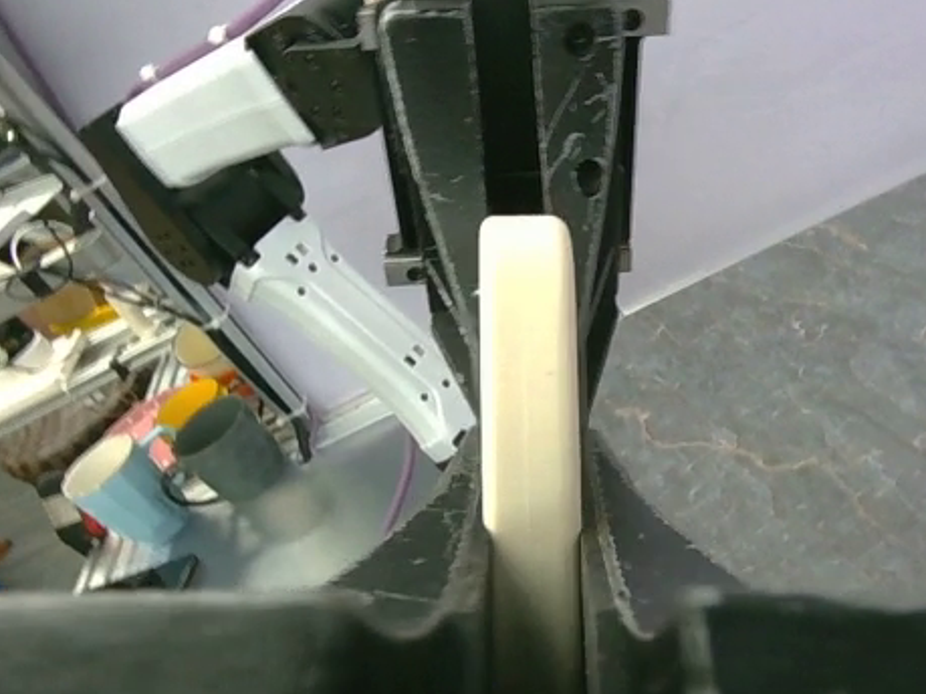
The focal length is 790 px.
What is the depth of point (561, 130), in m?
0.196
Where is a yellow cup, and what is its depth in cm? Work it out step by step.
Location: (200, 394)
Opposite edges: (158, 425), (215, 380)
Apparent size = √((215 − 158)² + (425 − 380)²) = 73 px
True size ≈ 7.8 cm
Depth = focal length × true size ÷ apparent size = 790 × 7.8 ÷ 73 = 84.4 cm
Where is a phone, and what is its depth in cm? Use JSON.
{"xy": [174, 575], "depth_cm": 80.2}
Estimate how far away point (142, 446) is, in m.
0.836
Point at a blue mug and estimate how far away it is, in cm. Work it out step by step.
Location: (116, 481)
Opposite edges: (86, 452), (171, 538)
Apparent size = √((171 − 86)² + (538 − 452)²) = 121 px
True size ≈ 12.9 cm
Depth = focal length × true size ÷ apparent size = 790 × 12.9 ÷ 121 = 84.2 cm
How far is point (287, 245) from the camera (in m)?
0.534
